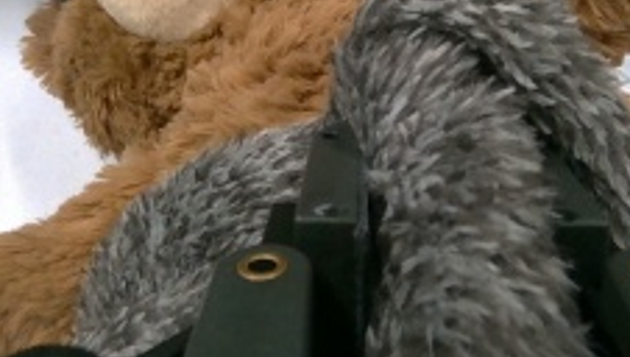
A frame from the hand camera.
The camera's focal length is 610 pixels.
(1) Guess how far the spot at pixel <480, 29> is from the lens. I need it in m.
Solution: About 0.089 m.
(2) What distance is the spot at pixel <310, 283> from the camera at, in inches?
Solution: About 2.7 in.
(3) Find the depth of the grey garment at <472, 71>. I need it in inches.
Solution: About 3.5 in.
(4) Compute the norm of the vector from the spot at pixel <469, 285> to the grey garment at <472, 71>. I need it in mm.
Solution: About 35 mm.
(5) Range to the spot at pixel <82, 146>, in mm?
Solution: About 271 mm.
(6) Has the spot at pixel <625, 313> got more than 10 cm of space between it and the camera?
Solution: No.
